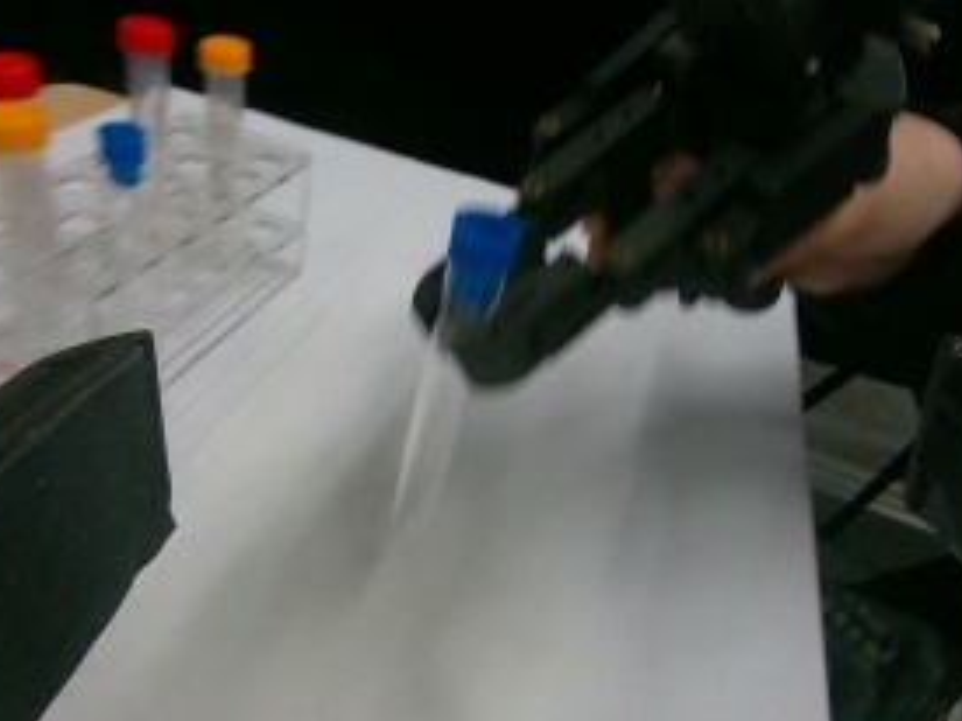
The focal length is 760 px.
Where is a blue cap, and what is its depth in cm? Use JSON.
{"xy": [484, 232], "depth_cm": 18.1}
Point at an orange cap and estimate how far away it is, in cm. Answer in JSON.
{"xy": [225, 50], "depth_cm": 34.6}
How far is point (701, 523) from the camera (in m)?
0.32
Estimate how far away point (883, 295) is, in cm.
28.2
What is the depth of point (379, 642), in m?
0.25
